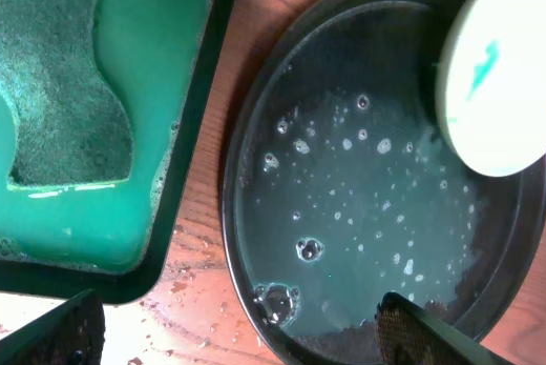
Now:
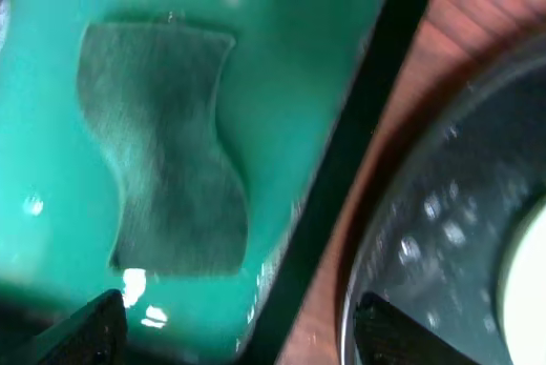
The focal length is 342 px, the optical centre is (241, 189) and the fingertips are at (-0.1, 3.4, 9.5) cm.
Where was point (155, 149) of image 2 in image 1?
[41, 74]
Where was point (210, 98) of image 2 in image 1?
[86, 34]
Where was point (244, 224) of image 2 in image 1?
[128, 138]
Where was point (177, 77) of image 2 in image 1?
[55, 14]
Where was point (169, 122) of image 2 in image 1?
[52, 51]
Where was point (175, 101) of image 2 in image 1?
[55, 34]
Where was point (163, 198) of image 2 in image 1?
[53, 117]
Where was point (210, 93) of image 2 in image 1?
[86, 29]
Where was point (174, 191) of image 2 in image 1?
[63, 111]
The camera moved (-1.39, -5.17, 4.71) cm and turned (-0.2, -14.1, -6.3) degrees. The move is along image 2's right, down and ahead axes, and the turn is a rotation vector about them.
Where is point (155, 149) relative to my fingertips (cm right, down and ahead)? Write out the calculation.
Match in image 1: (41, 74)
Lens distortion: small
Corrected for the turn = (41, 74) rotated by (0.2, 14.1, 6.3) degrees = (153, 69)
Shift in y = 69 − 149 = -80 px
Pixels from centre = 69 − 189 = -120 px
Depth = (focal length × move down − pixels from centre × move ahead) ÷ shift = (342 × (-5.17) − (-120) × 4.71) ÷ (-80) = (-1768.14 − (-565.2)) ÷ (-80) = -1202.94 ÷ (-80) = 15.0 cm
Right of the camera = (x − centre x) × depth ÷ focal length = (155 − 241) × 15.0 ÷ 342 = -3.8 cm
Down from the camera = (y − centre y) × depth ÷ focal length = (149 − 189) × 15.0 ÷ 342 = -1.8 cm
Offset = (right, down, depth) − fingertips = (-3.8, -1.8, 15.0) − (-0.1, 3.4, 9.5) = (-3.7, -5.2, 5.5) cm
Is that point where the fingertips would close? no
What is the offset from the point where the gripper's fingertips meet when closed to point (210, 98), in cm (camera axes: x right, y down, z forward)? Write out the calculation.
Match in image 1: (86, 34)
Lens distortion: small
Corrected for the turn = (86, 34) rotated by (0.2, 14.1, 6.3) degrees = (195, 33)
Shift in y = 33 − 98 = -65 px
Pixels from centre = 33 − 189 = -156 px
Depth = (focal length × move down − pixels from centre × move ahead) ÷ shift = (342 × (-5.17) − (-156) × 4.71) ÷ (-65) = (-1768.14 − (-734.76)) ÷ (-65) = -1033.38 ÷ (-65) = 15.9 cm
Right of the camera = (x − centre x) × depth ÷ focal length = (210 − 241) × 15.9 ÷ 342 = -1.4 cm
Down from the camera = (y − centre y) × depth ÷ focal length = (98 − 189) × 15.9 ÷ 342 = -4.2 cm
Offset = (right, down, depth) − fingertips = (-1.4, -4.2, 15.9) − (-0.1, 3.4, 9.5) = (-1.3, -7.6, 6.4) cm
Is that point where the fingertips would close? no
